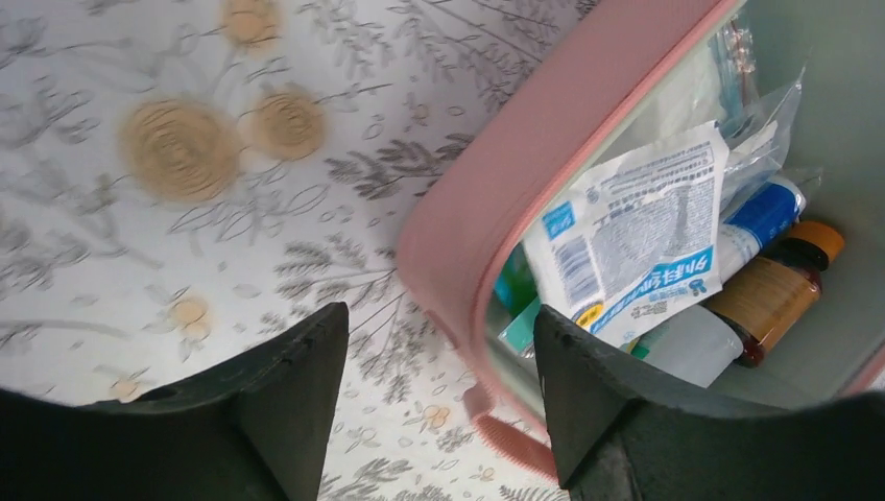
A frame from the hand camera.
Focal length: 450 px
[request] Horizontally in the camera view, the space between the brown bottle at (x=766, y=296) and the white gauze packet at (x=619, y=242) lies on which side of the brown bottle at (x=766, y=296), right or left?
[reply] left
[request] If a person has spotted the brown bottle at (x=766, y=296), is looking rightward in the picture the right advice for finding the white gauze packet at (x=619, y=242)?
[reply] no
